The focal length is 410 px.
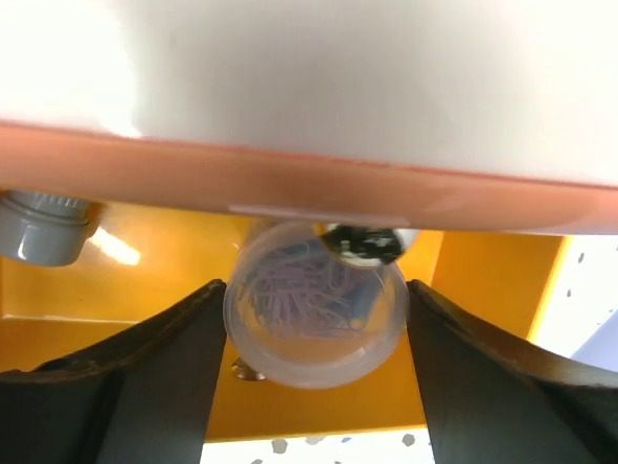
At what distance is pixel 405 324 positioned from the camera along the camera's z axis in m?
0.142

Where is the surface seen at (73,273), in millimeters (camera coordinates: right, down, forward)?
(-102, 18, 180)

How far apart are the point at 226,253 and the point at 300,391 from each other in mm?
71

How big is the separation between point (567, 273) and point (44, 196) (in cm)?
43.6

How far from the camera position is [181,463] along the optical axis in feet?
0.318

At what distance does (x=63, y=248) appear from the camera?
0.492ft

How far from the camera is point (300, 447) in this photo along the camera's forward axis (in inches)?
14.98

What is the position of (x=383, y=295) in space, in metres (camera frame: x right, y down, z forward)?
(0.025, 0.021, 0.138)

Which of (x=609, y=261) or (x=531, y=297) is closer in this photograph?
(x=531, y=297)

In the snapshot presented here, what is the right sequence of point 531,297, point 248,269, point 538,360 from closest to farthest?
point 538,360, point 248,269, point 531,297

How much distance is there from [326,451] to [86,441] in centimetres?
37.8

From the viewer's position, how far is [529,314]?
0.539 ft

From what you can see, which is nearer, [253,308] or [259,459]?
[253,308]

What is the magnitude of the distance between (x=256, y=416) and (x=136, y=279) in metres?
0.082

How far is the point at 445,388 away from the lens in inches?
3.84

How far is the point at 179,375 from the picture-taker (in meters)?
0.096

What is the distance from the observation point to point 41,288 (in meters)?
0.178

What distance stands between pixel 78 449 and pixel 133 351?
0.069 feet

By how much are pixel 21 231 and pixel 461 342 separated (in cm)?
14.2

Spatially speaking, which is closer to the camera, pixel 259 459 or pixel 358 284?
pixel 358 284

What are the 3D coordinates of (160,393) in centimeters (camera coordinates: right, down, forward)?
(-3.1, 3.3, 8.5)

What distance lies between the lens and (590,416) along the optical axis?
50mm

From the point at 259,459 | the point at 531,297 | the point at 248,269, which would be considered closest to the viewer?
the point at 248,269
